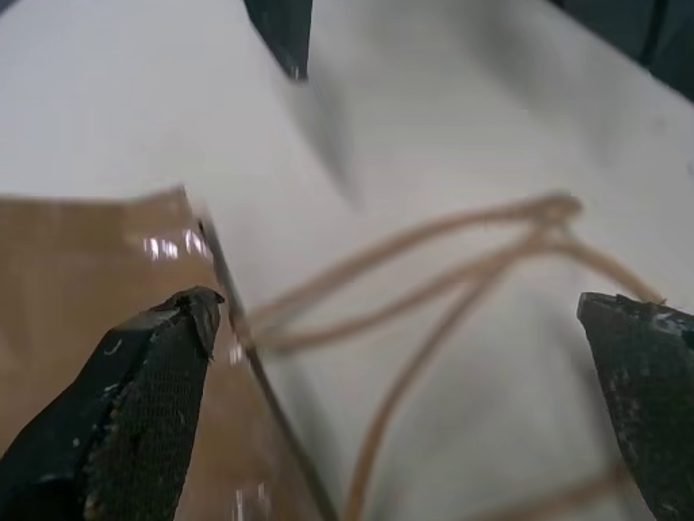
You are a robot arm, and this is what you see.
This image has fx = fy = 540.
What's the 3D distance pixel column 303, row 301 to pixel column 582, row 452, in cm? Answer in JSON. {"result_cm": 8.2}
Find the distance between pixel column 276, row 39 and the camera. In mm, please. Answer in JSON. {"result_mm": 133}
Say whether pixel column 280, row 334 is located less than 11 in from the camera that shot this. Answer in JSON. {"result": true}
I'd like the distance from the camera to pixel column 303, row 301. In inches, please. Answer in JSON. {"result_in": 6.1}
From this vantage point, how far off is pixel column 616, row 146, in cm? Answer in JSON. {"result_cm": 14.0}
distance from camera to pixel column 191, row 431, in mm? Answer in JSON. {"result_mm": 88}
